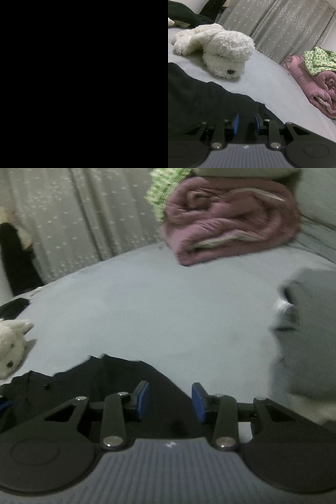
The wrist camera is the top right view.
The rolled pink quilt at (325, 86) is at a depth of 0.599 m.
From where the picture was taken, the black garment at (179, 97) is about 0.110 m away.
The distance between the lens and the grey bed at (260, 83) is 0.344 m.
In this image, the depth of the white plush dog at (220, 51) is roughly 0.205 m.
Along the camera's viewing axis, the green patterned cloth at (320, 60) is 0.736 m out.
